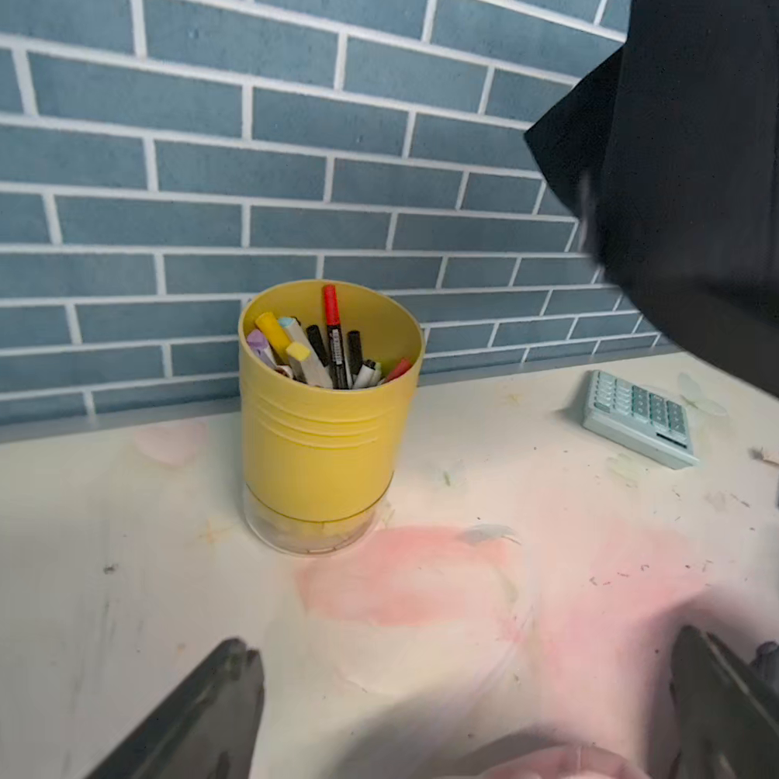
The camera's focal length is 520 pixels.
Horizontally, the cap near (759,170) is offset from the gripper to the right.
To face the cap near (759,170) head-on, the arm should shift in its camera frame up.
The forward offset of the cap near (759,170) from the gripper's fingertips along the gripper's axis is 6.8 cm.
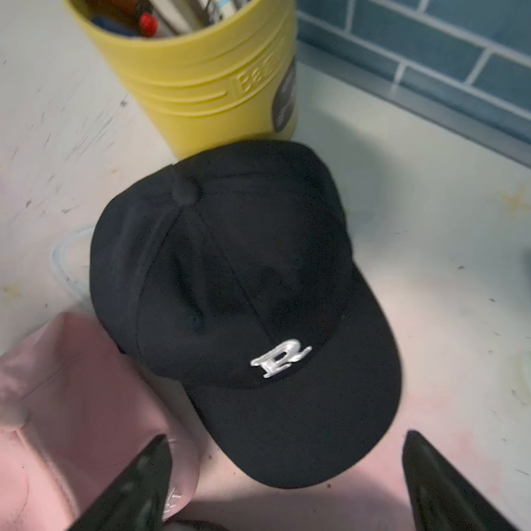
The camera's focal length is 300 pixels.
Horizontally, the yellow cup near (209,82) is offset from the gripper to the left.
To face the black cap near (217,275) head-on, the arm should shift in its camera frame up.
The forward offset of the yellow cup near (209,82) from the gripper's fingertips along the gripper's axis is 11.3 cm.
